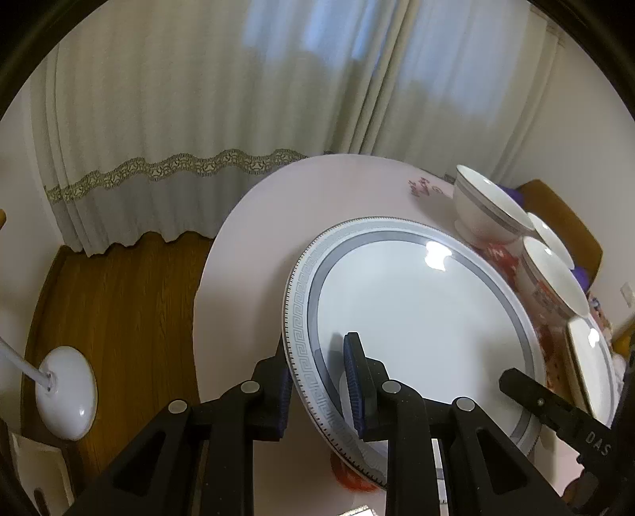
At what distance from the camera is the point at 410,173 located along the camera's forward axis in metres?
0.41

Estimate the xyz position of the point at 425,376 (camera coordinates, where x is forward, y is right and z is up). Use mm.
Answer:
(151, 76, -70)

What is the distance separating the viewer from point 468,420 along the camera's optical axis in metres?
0.06

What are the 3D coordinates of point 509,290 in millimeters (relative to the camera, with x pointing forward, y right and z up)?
(189, 189, -14)

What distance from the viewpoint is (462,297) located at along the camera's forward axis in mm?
199

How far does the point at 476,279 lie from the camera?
8.12 inches

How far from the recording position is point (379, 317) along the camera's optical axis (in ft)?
0.56

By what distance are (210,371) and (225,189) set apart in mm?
1049

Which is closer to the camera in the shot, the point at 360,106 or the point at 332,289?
the point at 332,289

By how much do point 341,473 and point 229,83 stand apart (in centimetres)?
103.0

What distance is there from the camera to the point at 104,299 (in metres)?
0.88

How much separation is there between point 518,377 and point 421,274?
0.407 feet

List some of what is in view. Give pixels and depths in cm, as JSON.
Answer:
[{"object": "pale round table", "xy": [258, 222], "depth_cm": 22.0}, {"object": "large round white plate", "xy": [416, 313], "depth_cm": 18.2}]

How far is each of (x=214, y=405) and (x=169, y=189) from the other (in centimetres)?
115.1

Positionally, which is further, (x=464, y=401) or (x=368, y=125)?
(x=368, y=125)

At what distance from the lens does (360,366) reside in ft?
0.31

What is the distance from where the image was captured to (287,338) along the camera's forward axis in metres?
0.12

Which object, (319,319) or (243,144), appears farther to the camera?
(243,144)
